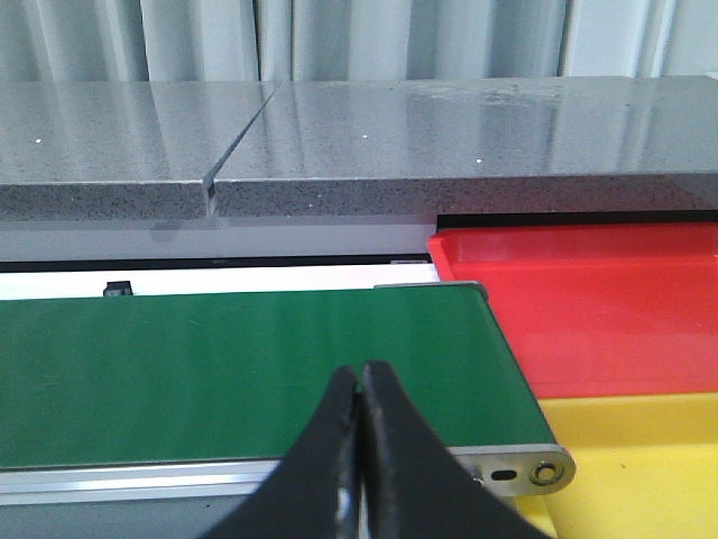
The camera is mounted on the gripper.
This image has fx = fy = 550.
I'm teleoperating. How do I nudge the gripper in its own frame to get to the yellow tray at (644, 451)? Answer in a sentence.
Move the gripper 6.7 in right, 6.2 in down and 7.0 in forward.
